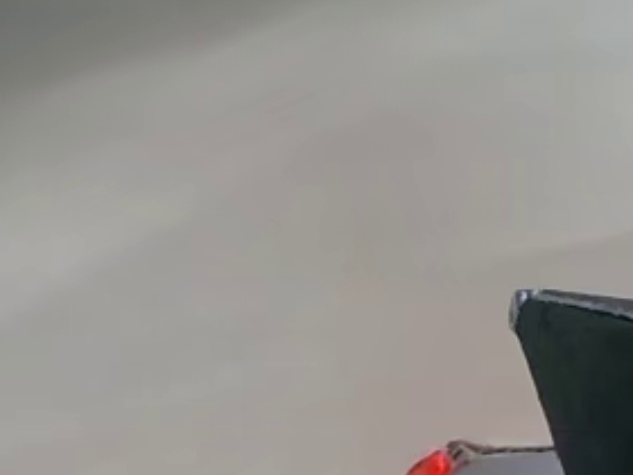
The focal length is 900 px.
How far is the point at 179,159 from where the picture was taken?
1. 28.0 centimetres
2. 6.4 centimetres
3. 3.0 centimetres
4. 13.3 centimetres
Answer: 1. 28.0 centimetres
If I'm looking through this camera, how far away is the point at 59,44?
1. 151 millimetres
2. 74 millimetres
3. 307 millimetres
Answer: 3. 307 millimetres
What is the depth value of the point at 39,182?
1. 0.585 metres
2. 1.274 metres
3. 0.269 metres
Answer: 3. 0.269 metres
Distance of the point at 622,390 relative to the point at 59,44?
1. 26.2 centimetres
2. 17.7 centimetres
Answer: 1. 26.2 centimetres
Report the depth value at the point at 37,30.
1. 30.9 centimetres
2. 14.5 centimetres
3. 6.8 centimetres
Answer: 1. 30.9 centimetres
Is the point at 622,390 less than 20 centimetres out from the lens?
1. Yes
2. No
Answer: 1. Yes
